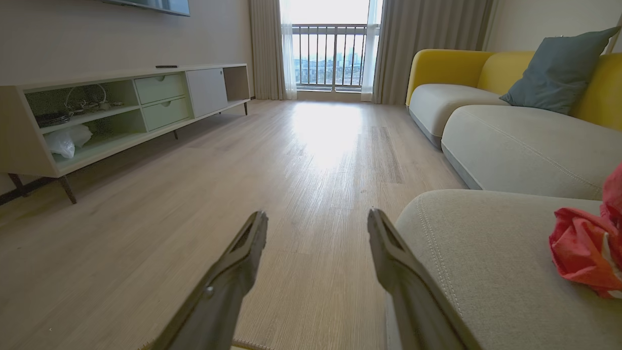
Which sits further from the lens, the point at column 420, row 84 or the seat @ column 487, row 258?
the point at column 420, row 84

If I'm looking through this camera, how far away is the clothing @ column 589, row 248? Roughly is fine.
about 24 centimetres

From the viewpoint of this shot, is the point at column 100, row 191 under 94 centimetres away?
no

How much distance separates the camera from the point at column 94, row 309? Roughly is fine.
about 64 centimetres

